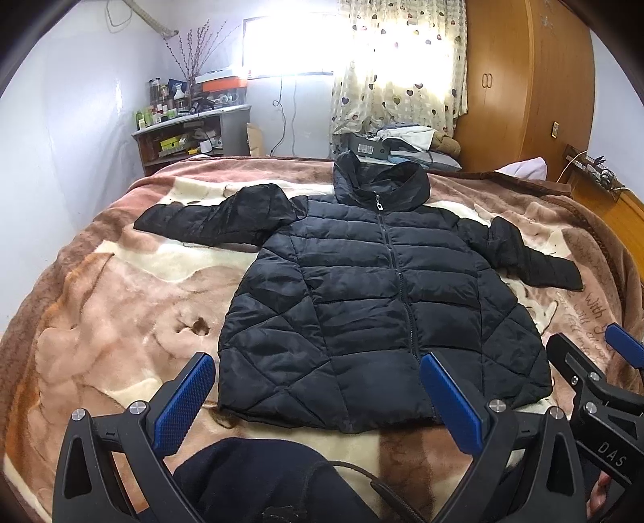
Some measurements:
Input: i need the depth for the black quilted puffer jacket located at <362, 306>
Output: 353 millimetres
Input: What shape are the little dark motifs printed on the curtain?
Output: They look like hearts.
Input: Which is closer to where the photo was taken from, the surface at <118, 340> or the cluttered shelf located at <189, 137>?
Output: the surface at <118, 340>
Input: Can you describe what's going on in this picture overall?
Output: A black puffer jacket is laid out flat with its sleeves spread on a bed covered by a brown and cream blanket. Black gripper arms with blue pads reach in from the bottom of the view. Behind the bed are a bright window with a patterned curtain, a brown wardrobe and a small cluttered shelf.
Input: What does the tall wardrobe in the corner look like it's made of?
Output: It appears to be made of wood, or of panels with a brown wood finish.
Input: Guess how far the dark sleeve located at <231, 218> is from the lens.
Output: 492 millimetres
Input: Work out how far the dark sleeve located at <231, 218> is from the cluttered shelf located at <189, 137>.
Output: 1332 millimetres
